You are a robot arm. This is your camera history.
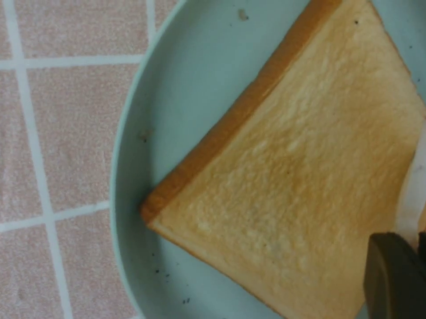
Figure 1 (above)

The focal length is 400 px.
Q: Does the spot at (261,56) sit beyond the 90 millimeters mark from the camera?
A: Yes.
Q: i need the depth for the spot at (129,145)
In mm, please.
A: 138
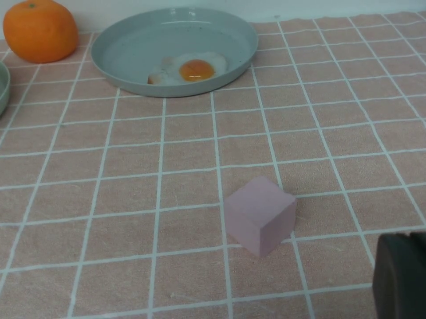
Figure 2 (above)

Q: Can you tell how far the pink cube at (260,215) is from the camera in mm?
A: 248
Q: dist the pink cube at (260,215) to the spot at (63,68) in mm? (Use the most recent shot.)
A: 331
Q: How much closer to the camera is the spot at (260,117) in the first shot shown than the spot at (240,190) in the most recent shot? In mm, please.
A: 126
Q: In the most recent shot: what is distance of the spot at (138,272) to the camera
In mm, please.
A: 268
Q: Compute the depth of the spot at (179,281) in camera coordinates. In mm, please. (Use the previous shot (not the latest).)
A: 167
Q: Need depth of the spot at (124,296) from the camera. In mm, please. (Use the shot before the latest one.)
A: 161
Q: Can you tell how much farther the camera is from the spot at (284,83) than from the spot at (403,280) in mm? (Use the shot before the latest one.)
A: 53
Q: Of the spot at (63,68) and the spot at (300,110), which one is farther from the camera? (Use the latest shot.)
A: spot at (63,68)
